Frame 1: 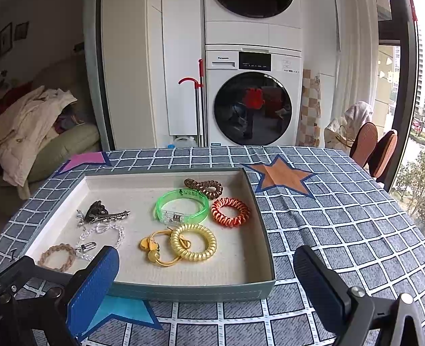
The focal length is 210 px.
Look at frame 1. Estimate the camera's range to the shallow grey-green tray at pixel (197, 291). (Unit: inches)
6.2 inches
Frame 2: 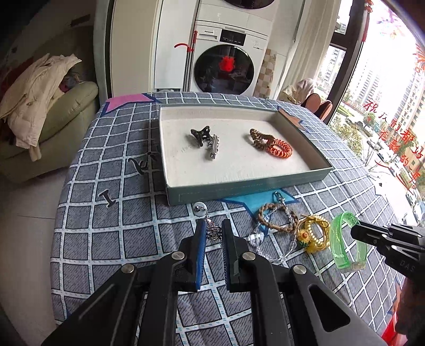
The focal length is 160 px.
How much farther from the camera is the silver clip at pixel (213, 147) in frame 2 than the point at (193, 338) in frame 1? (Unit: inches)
4.8 inches
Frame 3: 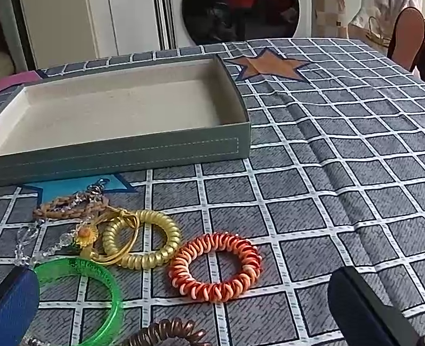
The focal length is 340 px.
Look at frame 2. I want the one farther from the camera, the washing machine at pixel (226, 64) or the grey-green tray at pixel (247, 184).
the washing machine
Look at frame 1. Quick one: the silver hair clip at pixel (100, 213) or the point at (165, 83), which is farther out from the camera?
the point at (165, 83)
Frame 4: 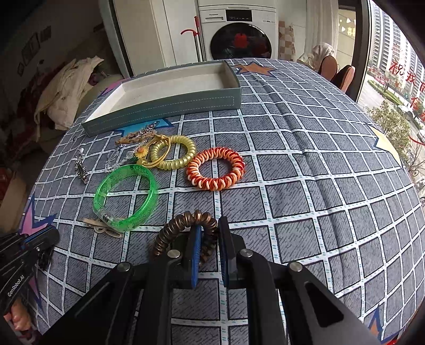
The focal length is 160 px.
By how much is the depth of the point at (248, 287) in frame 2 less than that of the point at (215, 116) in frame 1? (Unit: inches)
48.7 inches
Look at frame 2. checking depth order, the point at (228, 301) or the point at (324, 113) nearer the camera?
the point at (228, 301)
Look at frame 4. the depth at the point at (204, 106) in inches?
9.1 inches
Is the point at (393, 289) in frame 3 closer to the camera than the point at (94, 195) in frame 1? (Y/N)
Y
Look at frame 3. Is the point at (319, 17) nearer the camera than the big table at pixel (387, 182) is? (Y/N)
N
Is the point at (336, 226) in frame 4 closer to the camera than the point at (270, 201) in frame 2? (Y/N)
Y
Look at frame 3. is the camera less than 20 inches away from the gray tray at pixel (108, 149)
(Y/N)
Y
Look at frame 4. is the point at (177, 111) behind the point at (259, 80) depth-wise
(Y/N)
N
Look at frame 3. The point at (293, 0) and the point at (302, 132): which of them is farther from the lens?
the point at (293, 0)
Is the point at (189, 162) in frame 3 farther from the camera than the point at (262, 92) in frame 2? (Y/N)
N
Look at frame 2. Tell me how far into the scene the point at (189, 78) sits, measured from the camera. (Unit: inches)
38.0 inches
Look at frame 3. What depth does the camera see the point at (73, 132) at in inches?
14.6 inches
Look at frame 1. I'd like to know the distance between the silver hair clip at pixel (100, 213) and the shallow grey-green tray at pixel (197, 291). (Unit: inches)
7.7 inches
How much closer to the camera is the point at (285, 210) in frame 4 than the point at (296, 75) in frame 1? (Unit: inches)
39.6 inches
